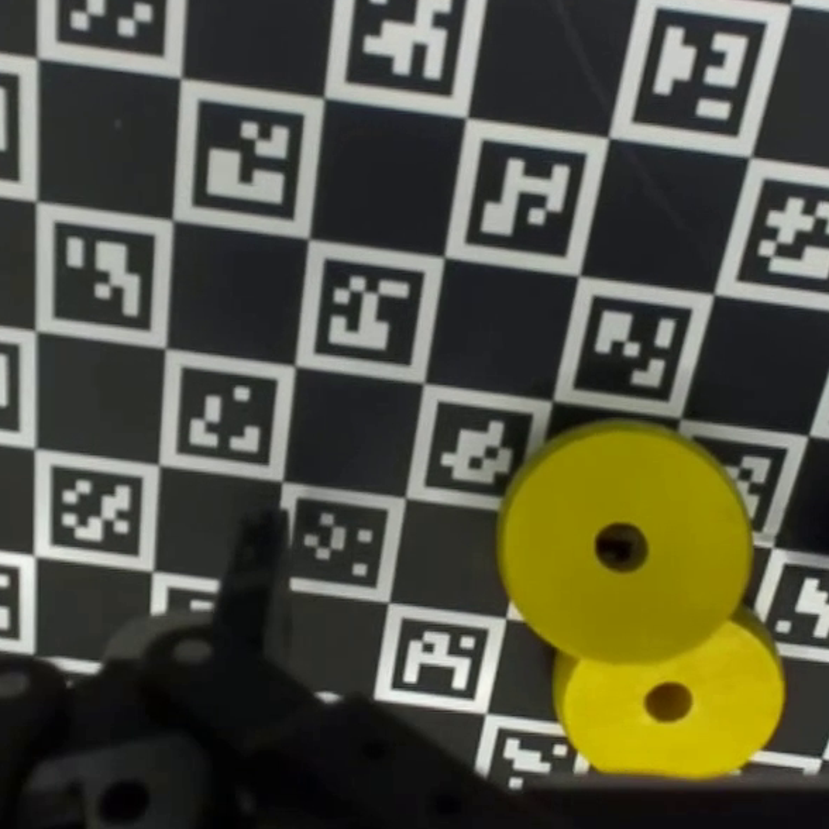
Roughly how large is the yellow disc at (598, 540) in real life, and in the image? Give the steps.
Physical span: about 3.6 cm
Endpoints: (498, 540), (750, 540)
Apparent span = 750 - 498 = 252 px
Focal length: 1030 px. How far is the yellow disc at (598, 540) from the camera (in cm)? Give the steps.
Distance = focal length * physical span / apparent span = 1030 * 3.6 / 252 = 14.7 cm
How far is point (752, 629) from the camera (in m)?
0.163
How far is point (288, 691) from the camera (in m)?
0.107
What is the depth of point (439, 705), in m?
0.182
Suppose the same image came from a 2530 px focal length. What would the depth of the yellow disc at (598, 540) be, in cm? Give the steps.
Distance = focal length * physical span / apparent span = 2530 * 3.6 / 252 = 36.1 cm
